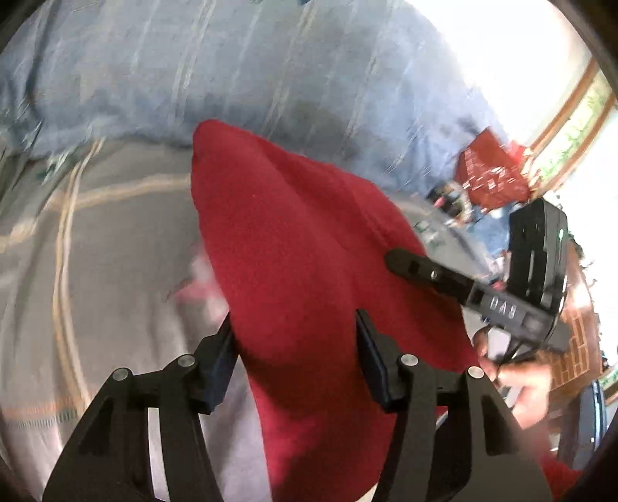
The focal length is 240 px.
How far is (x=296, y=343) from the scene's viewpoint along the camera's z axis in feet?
0.300

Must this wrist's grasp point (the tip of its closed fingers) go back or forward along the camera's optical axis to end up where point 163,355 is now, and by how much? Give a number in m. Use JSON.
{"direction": "forward", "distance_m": 0.023}

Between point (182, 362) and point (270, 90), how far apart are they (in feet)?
1.091

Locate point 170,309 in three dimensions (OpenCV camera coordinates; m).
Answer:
(-0.108, 0.049, 0.177)

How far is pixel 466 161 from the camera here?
52.5cm

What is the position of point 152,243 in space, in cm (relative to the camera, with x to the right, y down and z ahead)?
(-14.4, -0.9, 20.3)

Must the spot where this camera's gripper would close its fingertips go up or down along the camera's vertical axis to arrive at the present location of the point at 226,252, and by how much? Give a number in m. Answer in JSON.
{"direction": "up", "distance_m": 0.035}

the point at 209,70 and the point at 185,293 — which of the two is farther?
the point at 209,70

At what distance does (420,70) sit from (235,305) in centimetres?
51.2

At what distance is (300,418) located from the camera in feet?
0.260

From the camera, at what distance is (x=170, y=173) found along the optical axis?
0.853 ft

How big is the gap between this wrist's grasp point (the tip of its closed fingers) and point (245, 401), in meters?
0.095

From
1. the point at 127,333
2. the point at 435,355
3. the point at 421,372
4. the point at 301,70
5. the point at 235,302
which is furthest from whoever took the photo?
the point at 301,70

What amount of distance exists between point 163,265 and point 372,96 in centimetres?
40.6

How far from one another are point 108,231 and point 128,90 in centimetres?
17.8

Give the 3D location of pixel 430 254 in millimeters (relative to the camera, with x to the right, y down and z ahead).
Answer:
(261, 4, 414)

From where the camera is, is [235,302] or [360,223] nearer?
[235,302]

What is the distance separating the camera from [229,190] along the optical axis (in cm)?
10.6

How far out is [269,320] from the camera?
93 millimetres

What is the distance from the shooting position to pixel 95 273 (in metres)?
0.160

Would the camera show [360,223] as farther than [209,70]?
No

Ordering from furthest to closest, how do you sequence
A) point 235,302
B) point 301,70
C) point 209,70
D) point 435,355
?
point 301,70
point 209,70
point 435,355
point 235,302

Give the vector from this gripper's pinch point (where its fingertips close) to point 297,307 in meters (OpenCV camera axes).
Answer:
(0.000, -0.012, -0.035)

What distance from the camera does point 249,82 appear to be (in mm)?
253

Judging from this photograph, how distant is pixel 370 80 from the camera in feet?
1.026

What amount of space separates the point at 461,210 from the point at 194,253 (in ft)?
2.255

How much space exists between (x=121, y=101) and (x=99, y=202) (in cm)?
13.0
